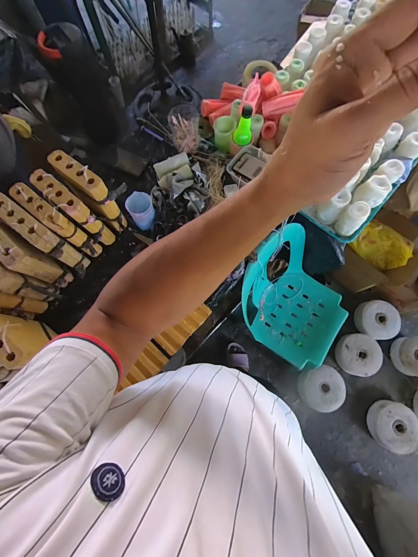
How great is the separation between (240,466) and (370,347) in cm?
127.0

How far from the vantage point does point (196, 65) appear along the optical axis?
1.93 metres

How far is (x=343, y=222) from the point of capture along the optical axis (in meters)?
0.73

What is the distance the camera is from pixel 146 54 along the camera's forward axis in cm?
176.8

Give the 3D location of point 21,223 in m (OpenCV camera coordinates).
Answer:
(-0.416, -0.121, 0.562)

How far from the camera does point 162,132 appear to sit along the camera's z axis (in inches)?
33.95

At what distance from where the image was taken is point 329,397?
119.3 cm

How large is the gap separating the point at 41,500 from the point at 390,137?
107.3 cm

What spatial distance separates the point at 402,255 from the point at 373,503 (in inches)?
44.14

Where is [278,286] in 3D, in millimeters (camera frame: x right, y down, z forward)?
(290, 35, 1065)

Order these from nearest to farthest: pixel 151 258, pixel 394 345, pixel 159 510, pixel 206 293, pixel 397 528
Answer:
pixel 159 510 < pixel 151 258 < pixel 206 293 < pixel 397 528 < pixel 394 345

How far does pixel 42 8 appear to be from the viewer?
1.69 m

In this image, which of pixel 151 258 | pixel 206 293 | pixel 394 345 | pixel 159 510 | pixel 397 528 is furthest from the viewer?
pixel 394 345

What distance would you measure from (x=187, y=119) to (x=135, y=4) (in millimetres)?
1631

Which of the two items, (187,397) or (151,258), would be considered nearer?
(151,258)

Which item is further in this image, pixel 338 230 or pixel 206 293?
pixel 338 230

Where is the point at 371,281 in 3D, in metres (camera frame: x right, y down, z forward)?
(0.790, 0.012, 1.231)

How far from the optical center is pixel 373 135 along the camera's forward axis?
0.15 metres

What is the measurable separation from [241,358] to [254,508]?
3.795ft

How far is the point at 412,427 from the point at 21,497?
1.50 meters

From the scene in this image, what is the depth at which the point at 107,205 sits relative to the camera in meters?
0.65

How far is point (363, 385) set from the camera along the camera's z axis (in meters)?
1.26
